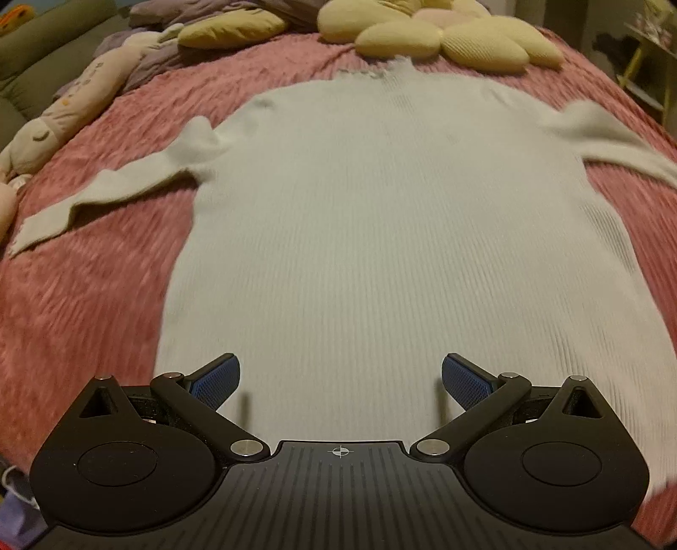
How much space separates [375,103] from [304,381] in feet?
1.056

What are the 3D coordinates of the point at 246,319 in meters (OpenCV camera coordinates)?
(-0.060, 0.026, 0.198)

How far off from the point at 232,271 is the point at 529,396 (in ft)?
0.653

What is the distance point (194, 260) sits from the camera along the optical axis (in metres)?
0.228

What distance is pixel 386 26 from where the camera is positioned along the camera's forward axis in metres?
0.418

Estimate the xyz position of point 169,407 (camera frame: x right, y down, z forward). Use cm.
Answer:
(-4.8, 3.6, 7.5)

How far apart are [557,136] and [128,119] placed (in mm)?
721

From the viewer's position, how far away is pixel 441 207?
0.234m

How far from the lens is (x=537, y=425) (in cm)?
6.1

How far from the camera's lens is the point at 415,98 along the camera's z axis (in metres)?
0.335

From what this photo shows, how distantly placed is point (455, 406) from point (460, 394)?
4.5cm

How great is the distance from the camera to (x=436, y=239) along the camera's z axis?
217 mm

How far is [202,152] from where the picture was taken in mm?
316

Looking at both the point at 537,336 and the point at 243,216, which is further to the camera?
the point at 243,216

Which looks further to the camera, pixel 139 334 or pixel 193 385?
pixel 139 334

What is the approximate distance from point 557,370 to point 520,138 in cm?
25.4

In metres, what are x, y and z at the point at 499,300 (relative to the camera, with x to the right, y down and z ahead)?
(0.103, 0.013, 0.186)

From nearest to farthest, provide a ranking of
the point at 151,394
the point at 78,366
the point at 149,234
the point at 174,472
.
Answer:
the point at 174,472 → the point at 151,394 → the point at 78,366 → the point at 149,234

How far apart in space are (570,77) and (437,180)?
510 mm

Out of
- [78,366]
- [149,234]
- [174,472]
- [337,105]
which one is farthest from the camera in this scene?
[337,105]

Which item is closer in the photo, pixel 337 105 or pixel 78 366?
pixel 78 366

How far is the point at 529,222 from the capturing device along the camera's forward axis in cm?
21.7

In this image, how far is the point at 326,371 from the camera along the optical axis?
0.575 ft
